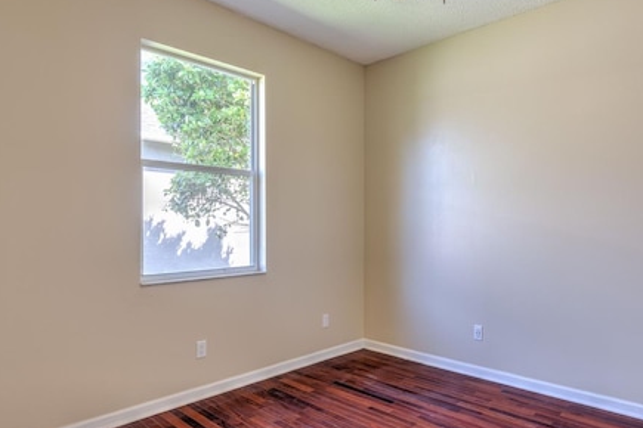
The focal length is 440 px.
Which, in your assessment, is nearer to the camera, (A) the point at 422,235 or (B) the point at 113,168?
(B) the point at 113,168

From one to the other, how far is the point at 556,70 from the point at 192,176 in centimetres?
264

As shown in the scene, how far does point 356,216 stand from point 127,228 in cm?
208

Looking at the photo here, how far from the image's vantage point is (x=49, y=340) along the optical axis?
256cm

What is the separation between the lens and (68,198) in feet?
8.60

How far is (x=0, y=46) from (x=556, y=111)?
3.27 meters

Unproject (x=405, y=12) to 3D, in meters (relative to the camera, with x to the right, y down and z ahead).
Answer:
(0.63, -1.47, 3.18)

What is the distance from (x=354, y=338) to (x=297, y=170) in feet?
5.58

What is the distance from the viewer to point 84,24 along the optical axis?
270 centimetres

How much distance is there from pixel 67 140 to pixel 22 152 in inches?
8.5

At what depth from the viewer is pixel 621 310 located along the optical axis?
2593 millimetres

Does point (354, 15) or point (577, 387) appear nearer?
point (577, 387)

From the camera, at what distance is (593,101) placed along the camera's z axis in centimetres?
273

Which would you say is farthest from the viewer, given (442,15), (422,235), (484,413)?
(422,235)

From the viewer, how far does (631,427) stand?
7.87 ft

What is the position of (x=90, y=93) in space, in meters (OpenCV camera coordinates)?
(-1.30, -0.69, 2.71)

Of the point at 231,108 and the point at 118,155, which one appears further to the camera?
the point at 231,108

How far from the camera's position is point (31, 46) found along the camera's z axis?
253cm

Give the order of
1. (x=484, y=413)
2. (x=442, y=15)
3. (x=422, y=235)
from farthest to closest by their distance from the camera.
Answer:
1. (x=422, y=235)
2. (x=442, y=15)
3. (x=484, y=413)

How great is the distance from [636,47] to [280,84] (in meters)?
2.52

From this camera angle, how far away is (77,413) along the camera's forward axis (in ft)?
8.65

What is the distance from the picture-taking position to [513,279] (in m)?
3.12

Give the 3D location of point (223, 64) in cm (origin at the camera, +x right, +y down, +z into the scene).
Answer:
(-68, -108, 331)
